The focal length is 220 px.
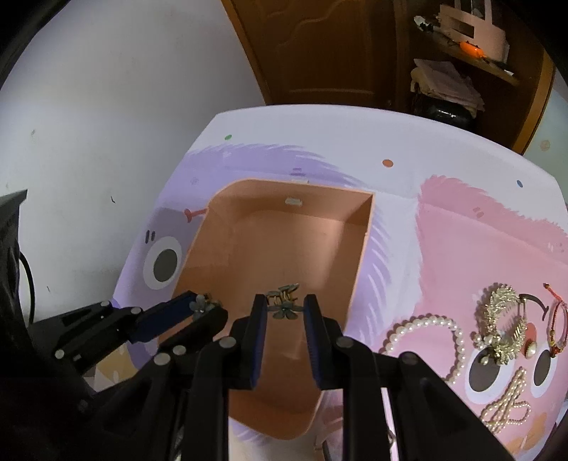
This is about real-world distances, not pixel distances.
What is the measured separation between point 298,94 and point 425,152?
1.28 meters

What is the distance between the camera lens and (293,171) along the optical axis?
0.763 ft

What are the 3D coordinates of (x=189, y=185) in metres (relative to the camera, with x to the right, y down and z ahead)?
(-0.131, -0.080, 0.271)

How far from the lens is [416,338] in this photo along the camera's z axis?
0.447 feet

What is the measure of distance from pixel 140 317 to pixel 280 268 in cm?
12.0

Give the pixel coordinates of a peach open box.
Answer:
(358, 248)

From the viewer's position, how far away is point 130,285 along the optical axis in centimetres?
22.9

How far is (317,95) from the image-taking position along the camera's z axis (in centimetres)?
112.1

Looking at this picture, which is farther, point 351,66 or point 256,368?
point 351,66

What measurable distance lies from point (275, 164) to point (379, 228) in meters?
0.14

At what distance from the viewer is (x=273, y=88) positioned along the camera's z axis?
3.789 ft

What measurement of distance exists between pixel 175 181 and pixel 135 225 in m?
0.54

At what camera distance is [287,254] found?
0.625 ft

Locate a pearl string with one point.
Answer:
(508,408)

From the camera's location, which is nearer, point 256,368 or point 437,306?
point 256,368

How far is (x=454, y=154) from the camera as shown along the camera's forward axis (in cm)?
19.1

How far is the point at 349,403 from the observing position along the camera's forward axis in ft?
0.17

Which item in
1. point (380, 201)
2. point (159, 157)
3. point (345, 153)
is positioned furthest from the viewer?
point (159, 157)

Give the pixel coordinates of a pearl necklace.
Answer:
(437, 330)

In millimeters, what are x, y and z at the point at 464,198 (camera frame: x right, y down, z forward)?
(190, -49, 169)
